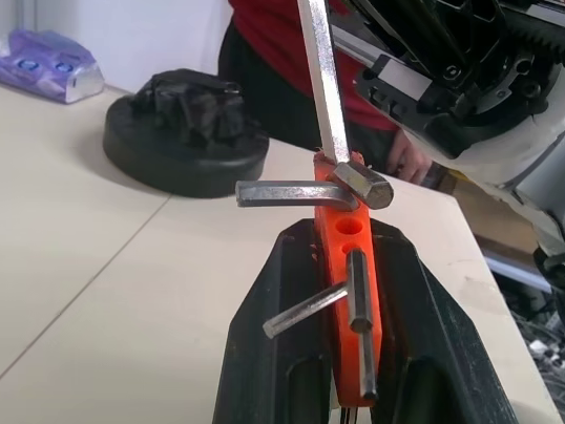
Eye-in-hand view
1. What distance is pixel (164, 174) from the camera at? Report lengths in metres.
0.423 metres
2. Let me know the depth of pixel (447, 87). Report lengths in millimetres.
108 millimetres
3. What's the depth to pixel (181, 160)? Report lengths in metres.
0.421 metres
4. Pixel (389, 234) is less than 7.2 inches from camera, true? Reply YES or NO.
YES
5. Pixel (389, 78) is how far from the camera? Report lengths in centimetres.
11.8 centimetres
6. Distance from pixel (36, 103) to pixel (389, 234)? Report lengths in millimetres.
562 millimetres
